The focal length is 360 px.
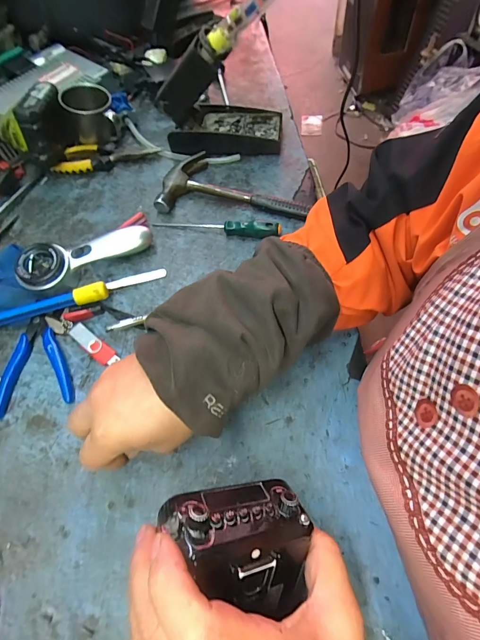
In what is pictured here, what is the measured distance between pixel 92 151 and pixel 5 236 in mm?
179

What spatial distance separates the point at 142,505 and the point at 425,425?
0.246 metres

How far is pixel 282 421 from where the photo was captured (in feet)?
1.125

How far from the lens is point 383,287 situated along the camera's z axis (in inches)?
12.80

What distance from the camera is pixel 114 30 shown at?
0.674 meters

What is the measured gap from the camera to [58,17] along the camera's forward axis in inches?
23.39

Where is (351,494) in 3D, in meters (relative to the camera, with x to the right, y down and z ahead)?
(0.097, 0.151, 0.310)

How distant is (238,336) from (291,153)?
0.359 metres

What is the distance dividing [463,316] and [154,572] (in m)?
0.206

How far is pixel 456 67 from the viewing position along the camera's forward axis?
1334 millimetres

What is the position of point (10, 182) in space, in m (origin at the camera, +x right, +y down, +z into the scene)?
(-0.339, -0.203, 0.525)

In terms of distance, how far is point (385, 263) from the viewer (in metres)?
0.327

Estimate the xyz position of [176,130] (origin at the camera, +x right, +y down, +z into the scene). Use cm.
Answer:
(-9.2, -27.6, 51.8)

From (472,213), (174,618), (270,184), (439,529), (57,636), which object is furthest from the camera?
(270,184)

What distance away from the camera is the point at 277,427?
1.117ft

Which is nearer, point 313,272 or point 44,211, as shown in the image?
point 313,272

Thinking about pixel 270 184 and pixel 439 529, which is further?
pixel 270 184

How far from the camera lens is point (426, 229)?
11.27 inches

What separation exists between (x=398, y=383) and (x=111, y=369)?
0.716 ft

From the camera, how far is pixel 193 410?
0.255 m

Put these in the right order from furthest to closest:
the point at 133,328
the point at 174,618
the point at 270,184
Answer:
the point at 270,184 → the point at 133,328 → the point at 174,618

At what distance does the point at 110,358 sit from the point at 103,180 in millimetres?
290

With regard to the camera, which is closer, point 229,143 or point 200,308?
point 200,308
